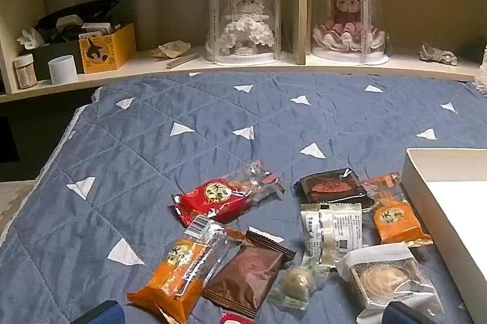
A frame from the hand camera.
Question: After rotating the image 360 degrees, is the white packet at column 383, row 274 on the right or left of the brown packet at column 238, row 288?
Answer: right

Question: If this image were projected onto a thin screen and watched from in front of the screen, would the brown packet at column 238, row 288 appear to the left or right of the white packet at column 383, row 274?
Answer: left

